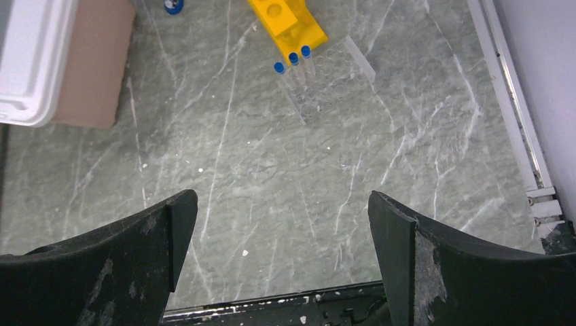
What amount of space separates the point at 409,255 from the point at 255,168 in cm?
40.9

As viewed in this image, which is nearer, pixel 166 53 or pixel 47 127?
pixel 166 53

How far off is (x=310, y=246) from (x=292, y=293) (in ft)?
0.261

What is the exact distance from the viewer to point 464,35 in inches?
17.65

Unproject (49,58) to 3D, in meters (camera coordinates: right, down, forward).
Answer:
(-0.339, -0.143, 0.405)

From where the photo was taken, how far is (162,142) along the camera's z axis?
531mm

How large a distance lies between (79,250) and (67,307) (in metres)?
0.014

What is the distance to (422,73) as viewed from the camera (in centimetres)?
45.5

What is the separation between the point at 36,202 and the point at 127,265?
66.6 cm

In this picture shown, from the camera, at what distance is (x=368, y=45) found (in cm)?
47.5

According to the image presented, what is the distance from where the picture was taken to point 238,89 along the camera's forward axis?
0.512 metres

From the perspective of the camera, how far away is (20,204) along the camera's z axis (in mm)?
579

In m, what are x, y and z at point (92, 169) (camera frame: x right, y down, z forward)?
(-0.383, 0.015, 0.555)

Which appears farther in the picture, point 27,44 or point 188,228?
point 27,44

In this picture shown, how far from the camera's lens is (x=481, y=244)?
0.079 m

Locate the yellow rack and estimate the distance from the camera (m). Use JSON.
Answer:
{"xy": [289, 24], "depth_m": 0.409}

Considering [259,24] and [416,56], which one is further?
[259,24]

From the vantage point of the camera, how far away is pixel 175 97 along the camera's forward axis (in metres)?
0.535
